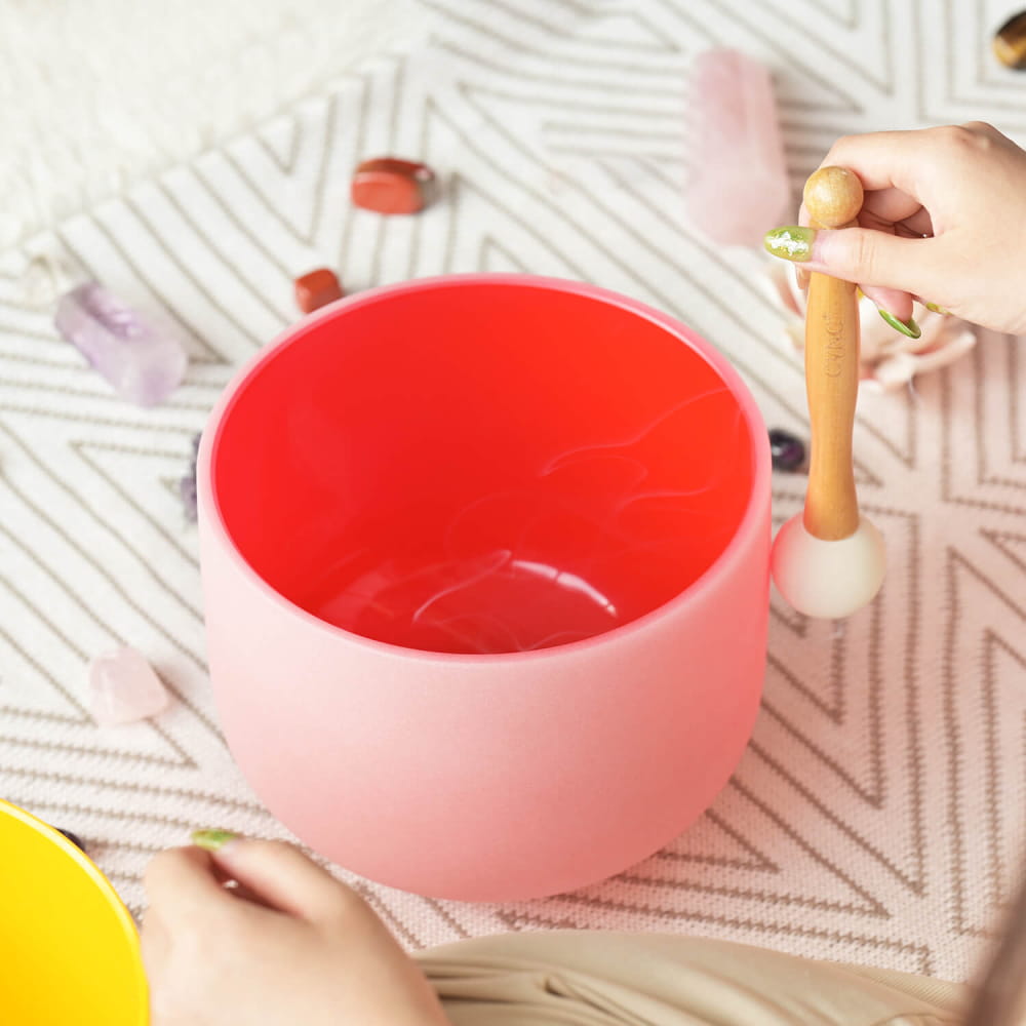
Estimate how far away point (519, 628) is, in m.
1.02
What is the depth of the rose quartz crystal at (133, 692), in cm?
107.6
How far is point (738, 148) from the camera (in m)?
1.28
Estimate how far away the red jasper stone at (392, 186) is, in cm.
129.2
